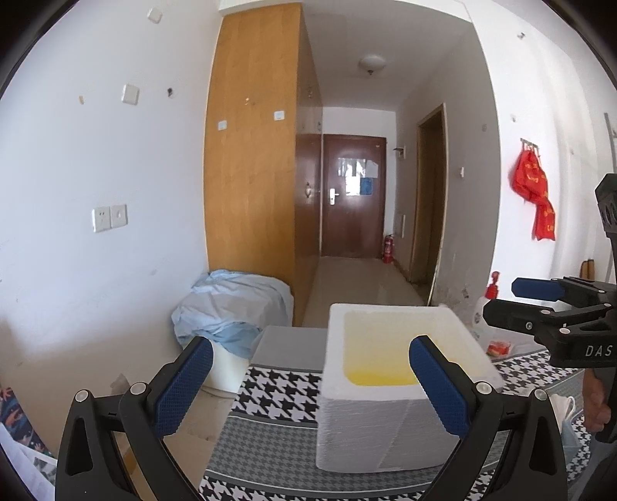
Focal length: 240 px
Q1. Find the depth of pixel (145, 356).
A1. Roughly 83 cm.

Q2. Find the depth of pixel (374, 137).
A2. Roughly 328 cm.

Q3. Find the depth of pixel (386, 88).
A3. Roughly 229 cm.

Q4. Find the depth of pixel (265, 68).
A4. Roughly 104 cm.

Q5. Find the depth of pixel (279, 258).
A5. Roughly 141 cm.

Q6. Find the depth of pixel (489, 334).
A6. Roughly 34 cm.

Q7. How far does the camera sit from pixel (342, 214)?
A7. 370 cm, roughly.

